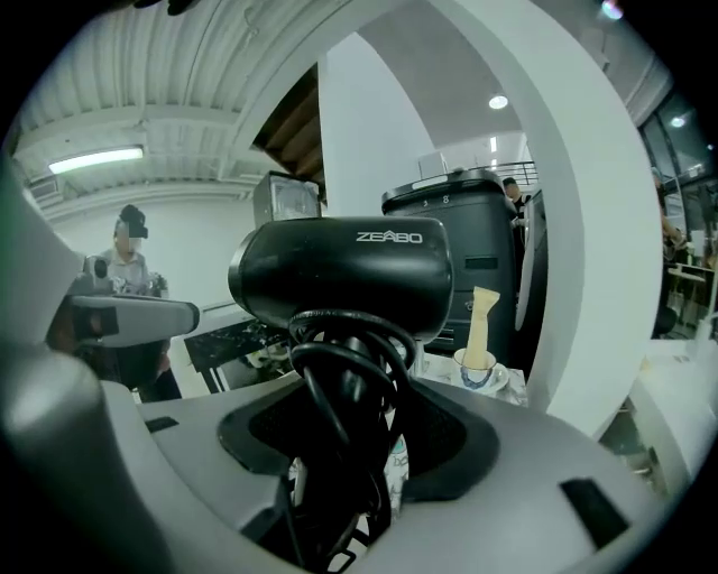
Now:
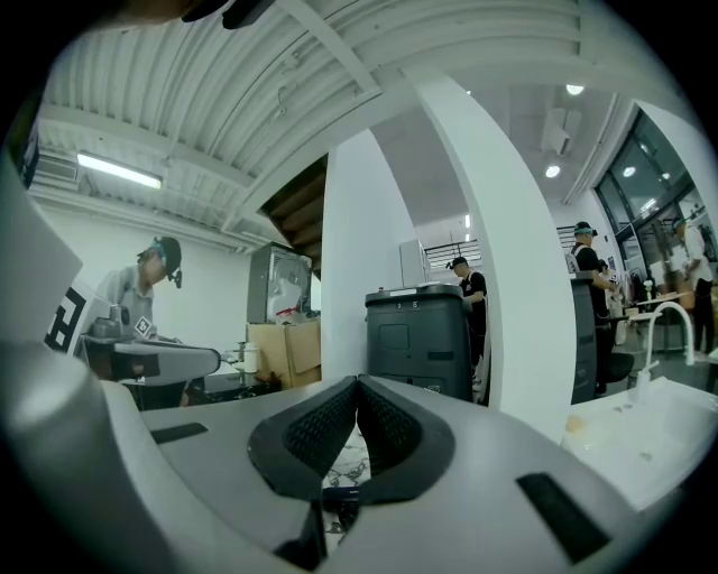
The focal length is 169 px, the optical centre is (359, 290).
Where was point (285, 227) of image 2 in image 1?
[284, 157]
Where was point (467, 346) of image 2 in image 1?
[512, 256]
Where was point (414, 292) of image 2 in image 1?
[444, 179]
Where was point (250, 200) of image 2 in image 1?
[240, 137]
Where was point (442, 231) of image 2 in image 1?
[466, 155]
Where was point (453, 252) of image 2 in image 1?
hidden
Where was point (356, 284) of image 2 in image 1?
[369, 194]
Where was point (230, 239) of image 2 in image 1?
[230, 186]
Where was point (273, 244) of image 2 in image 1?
[271, 174]
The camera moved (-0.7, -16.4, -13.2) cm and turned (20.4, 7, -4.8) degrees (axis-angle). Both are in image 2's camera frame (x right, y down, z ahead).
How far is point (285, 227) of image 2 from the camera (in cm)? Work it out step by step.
In image 1: (284, 157)
Lens distortion: too large to triangulate
Depth ≈ 221.0 cm
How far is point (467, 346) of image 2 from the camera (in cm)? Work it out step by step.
In image 1: (512, 256)
Lens distortion: too large to triangulate
Depth ≈ 68.5 cm
